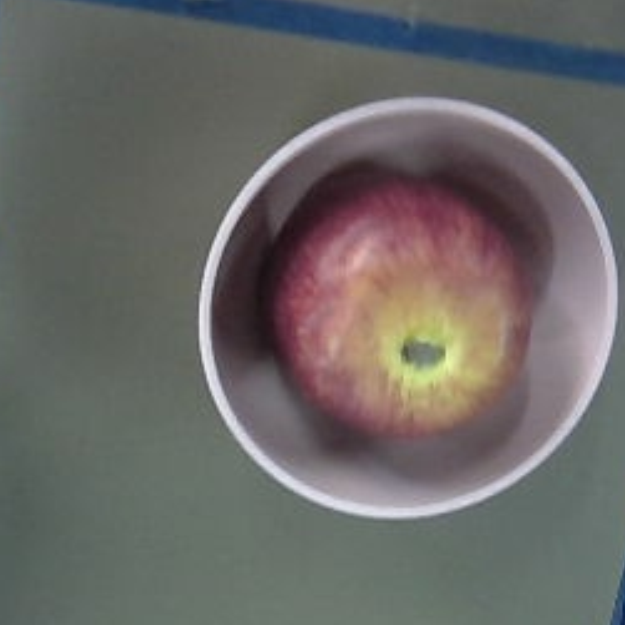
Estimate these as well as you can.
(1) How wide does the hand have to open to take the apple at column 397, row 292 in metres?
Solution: approx. 0.073 metres
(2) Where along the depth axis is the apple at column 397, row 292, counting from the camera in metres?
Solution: approx. 0.304 metres
